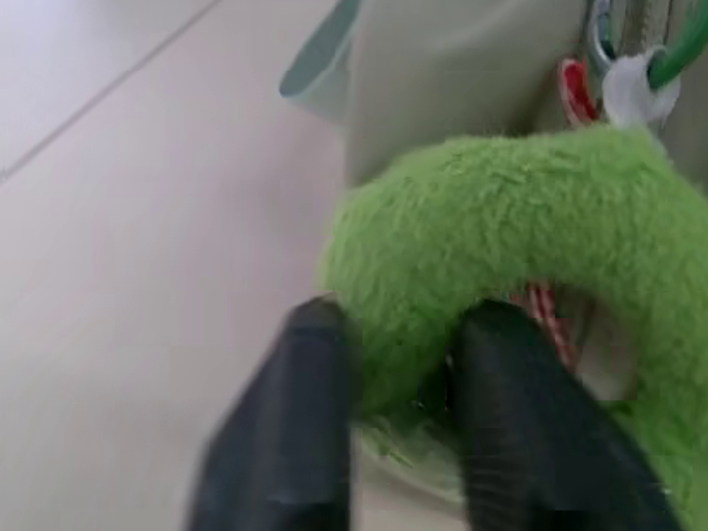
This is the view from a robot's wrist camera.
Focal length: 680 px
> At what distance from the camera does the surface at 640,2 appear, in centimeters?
The depth is 10.7 cm.
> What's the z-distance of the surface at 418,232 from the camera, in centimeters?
It's roughly 8.6 cm from the lens.
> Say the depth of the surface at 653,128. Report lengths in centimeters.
Close to 10.2 cm.
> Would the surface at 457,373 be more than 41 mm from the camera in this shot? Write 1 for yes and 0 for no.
1
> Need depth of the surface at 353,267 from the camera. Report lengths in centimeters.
That's 8.9 cm.
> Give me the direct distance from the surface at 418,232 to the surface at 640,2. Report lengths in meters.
~0.057 m
